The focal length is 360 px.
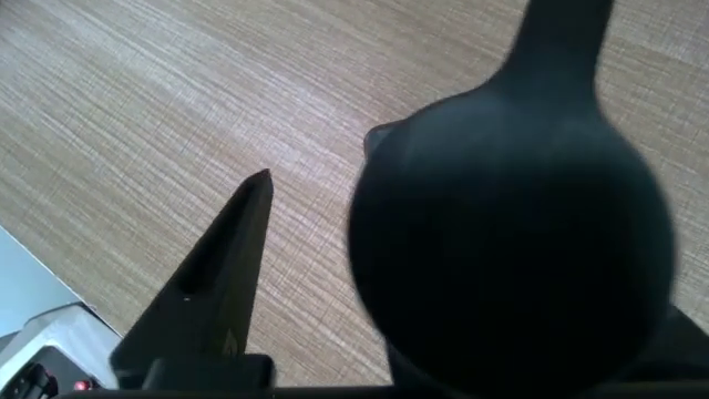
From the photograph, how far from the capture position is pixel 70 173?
0.696ft

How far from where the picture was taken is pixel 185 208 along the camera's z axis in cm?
19.3

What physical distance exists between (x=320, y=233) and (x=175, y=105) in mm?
115

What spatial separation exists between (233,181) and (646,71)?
204 millimetres

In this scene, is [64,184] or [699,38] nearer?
[699,38]

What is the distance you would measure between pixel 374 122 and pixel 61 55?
21.1cm

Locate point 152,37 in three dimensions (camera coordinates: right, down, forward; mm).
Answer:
(-121, -98, 218)

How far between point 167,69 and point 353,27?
0.113 metres

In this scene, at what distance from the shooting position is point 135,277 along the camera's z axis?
0.630ft

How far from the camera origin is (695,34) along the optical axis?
15.8 cm

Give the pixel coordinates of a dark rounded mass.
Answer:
(510,244)

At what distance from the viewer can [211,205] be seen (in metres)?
0.191

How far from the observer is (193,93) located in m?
0.205

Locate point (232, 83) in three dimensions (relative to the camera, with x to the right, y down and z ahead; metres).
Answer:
(-0.067, -0.064, 0.201)

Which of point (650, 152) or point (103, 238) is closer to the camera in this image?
point (650, 152)

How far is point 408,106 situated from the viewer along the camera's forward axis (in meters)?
0.179

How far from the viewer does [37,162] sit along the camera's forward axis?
0.218 meters
